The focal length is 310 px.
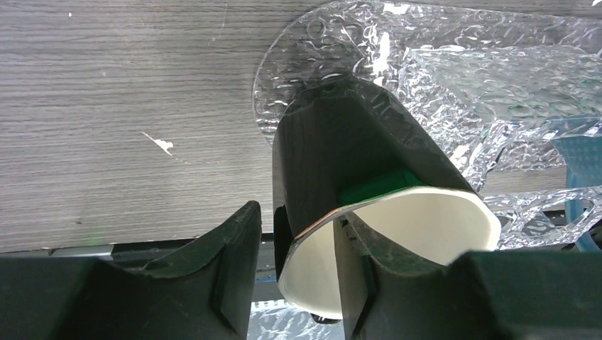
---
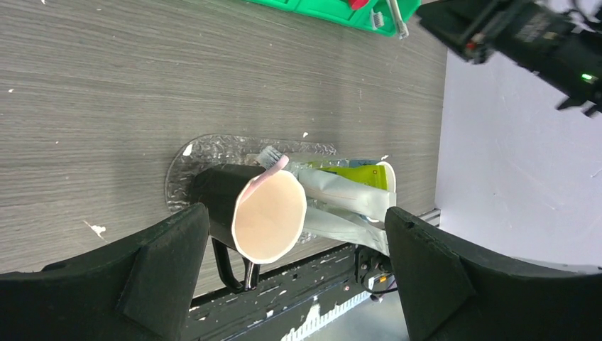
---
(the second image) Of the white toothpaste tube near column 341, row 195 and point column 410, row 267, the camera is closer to point column 410, row 267.
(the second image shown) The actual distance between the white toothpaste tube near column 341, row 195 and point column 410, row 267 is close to 8.1 inches.
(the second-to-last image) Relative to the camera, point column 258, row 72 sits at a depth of 7.0 inches.
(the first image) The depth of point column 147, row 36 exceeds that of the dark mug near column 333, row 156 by 1.9 inches.
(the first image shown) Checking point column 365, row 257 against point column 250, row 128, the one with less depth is point column 365, row 257.
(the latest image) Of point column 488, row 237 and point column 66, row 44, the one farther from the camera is point column 488, row 237.
